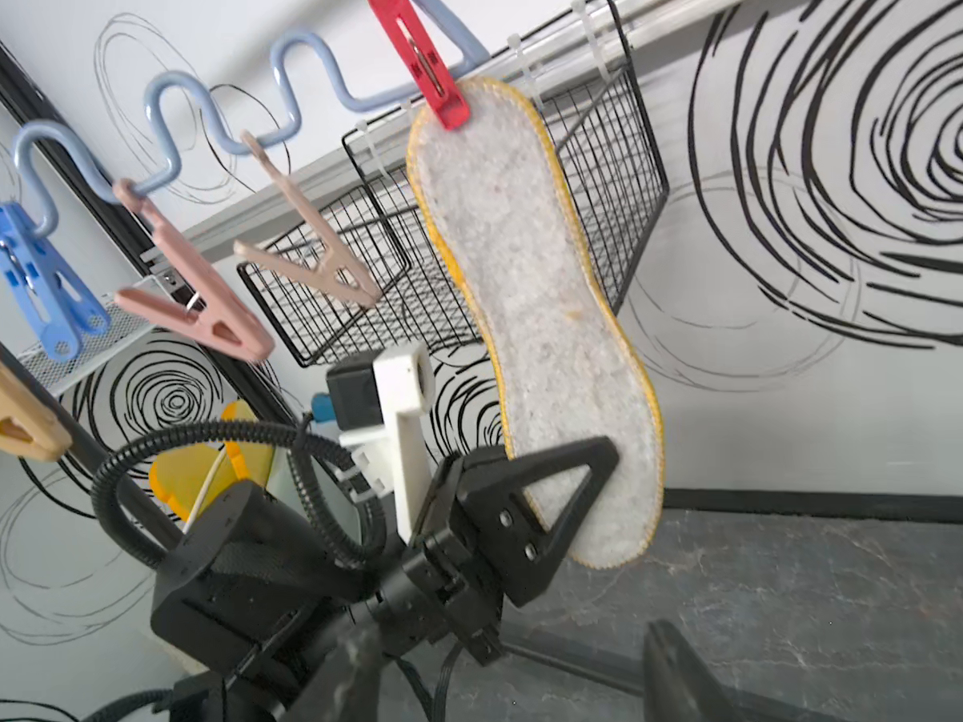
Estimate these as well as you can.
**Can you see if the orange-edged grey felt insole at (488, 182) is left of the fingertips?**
yes

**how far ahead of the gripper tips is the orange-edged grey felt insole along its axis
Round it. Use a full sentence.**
The orange-edged grey felt insole lies ahead of the gripper tips, along the gripper axis, by 17 centimetres.

